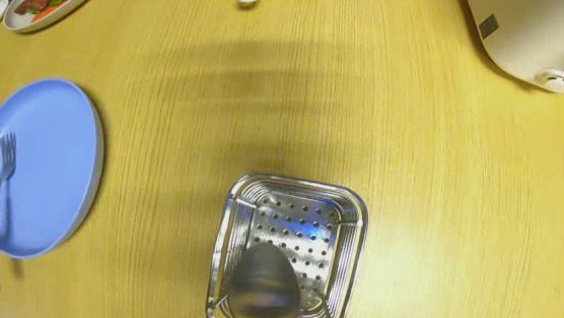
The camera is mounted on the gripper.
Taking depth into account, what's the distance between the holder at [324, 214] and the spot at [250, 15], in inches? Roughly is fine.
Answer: 10in
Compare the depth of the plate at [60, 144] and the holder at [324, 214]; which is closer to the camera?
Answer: The holder
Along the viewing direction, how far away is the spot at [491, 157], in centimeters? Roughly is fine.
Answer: 27cm
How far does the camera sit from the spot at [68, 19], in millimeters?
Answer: 360mm
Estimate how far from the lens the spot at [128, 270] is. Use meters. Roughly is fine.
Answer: 0.27m
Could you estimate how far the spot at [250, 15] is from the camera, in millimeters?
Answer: 322mm
